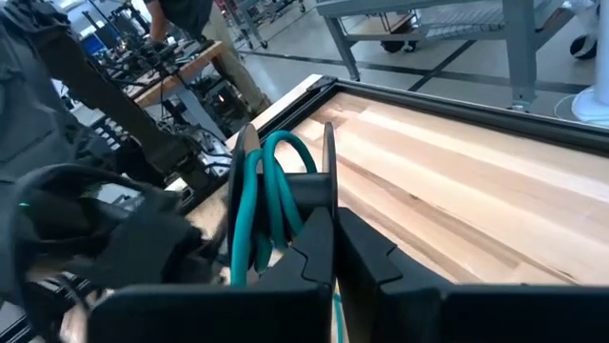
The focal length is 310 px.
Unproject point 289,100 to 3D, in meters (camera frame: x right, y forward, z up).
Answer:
(-0.036, 0.790, 0.175)

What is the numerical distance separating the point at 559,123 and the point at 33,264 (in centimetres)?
48.1

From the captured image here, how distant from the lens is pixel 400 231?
1.202 ft

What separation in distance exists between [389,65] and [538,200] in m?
2.376

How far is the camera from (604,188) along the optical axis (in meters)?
0.290

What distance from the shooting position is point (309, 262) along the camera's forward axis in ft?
0.220

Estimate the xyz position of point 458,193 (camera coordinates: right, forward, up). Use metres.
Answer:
(0.183, 0.364, -0.029)

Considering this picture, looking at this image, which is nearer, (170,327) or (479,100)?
(170,327)

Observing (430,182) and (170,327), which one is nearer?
(170,327)

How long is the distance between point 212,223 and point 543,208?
48.6 centimetres

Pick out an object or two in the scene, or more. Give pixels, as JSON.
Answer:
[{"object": "spool", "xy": [328, 186]}]

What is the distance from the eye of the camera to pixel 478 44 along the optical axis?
208.5 centimetres

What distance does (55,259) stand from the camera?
185 millimetres

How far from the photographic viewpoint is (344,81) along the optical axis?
69.6cm

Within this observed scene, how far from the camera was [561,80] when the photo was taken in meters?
1.469

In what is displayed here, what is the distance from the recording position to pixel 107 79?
45.2 cm

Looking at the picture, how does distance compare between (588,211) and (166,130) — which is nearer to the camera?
(588,211)

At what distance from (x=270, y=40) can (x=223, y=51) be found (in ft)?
10.093
